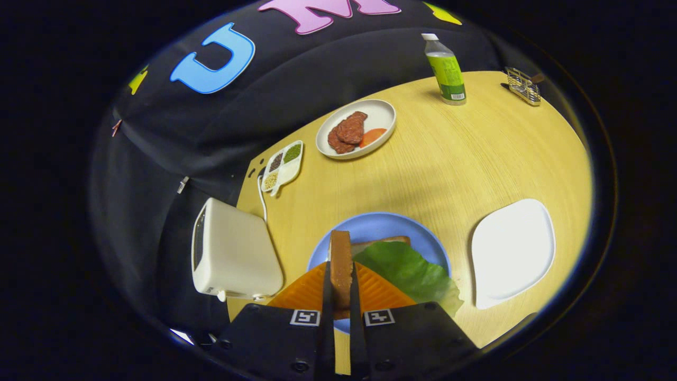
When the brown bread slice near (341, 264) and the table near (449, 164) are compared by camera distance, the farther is the table.
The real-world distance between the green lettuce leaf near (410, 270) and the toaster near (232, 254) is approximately 24.8 centimeters.
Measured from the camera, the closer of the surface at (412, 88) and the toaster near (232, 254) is the toaster near (232, 254).
